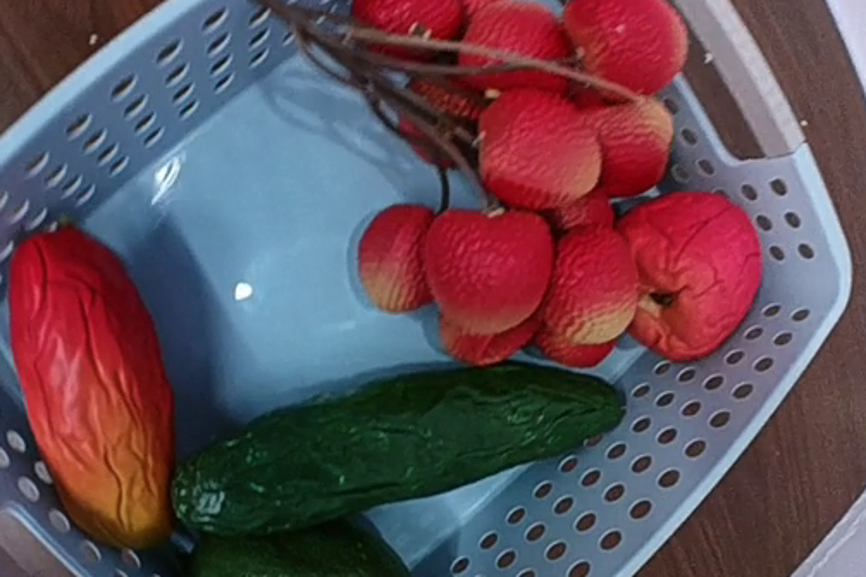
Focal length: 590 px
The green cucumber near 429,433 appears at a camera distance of 7.4 in.
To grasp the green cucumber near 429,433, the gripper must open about 1.6 in.
